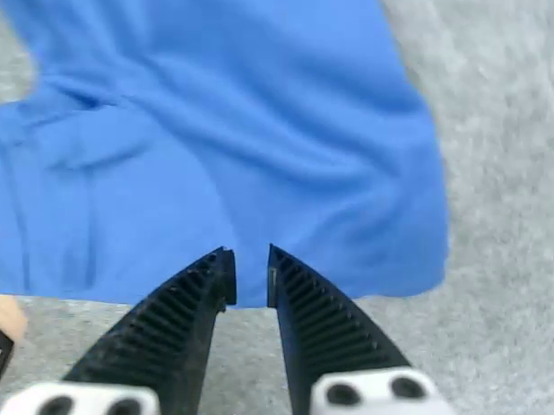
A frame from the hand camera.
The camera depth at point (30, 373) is 10.5 inches.
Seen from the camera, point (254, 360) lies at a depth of 10.7 inches.
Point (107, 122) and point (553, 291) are 11.4 inches apart.
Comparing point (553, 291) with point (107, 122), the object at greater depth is point (553, 291).
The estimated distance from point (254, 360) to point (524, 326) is 7.2 inches.
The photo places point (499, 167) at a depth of 8.9 inches.
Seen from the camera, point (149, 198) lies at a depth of 8.8 inches.
